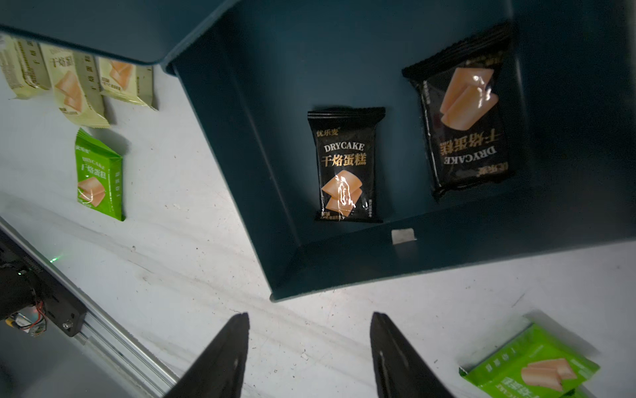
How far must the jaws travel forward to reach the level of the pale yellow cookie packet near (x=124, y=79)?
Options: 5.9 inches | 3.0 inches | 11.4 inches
5.9 inches
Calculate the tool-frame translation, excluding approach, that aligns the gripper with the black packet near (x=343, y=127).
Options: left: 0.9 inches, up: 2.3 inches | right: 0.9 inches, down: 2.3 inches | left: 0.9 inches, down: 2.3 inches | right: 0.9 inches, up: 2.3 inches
right: 0.9 inches, up: 2.3 inches
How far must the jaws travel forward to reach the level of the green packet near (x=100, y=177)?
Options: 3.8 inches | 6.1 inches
6.1 inches
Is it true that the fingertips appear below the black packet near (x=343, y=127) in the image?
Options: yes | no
yes
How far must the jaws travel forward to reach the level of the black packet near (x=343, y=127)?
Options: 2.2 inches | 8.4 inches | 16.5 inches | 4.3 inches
4.3 inches
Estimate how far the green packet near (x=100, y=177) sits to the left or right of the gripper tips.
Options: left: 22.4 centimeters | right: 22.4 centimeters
left: 22.4 centimeters
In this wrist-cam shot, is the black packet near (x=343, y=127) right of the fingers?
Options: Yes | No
Yes
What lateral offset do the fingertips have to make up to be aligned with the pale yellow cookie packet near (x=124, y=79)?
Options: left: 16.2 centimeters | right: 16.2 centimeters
left: 16.2 centimeters
